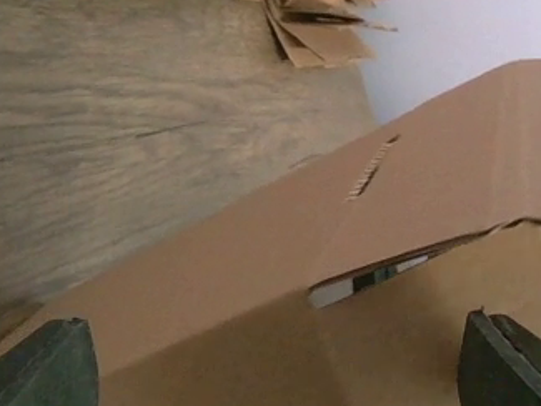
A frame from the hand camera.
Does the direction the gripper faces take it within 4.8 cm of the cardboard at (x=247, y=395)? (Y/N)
Y
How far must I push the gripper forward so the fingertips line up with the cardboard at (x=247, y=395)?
roughly 1.3 cm
